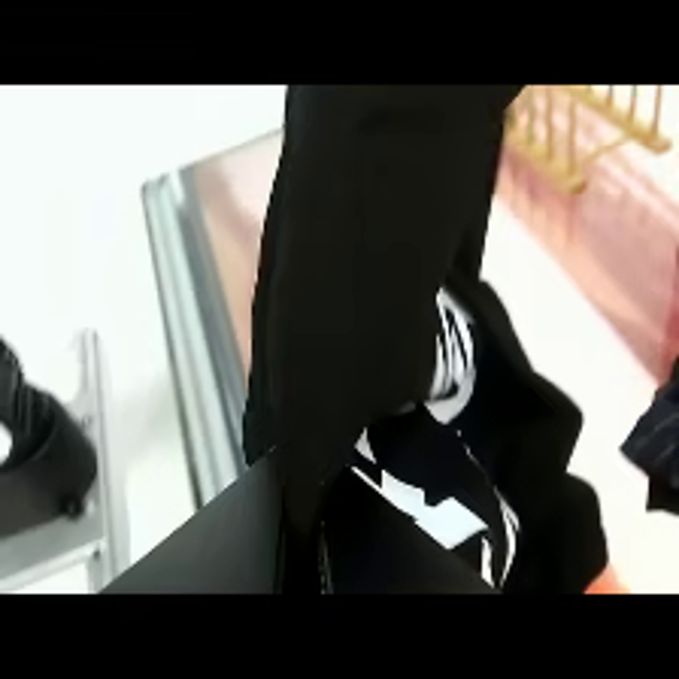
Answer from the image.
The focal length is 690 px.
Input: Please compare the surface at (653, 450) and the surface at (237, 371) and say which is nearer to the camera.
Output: The surface at (653, 450), by the look of it.
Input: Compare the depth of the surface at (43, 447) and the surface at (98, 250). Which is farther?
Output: That's the surface at (98, 250).
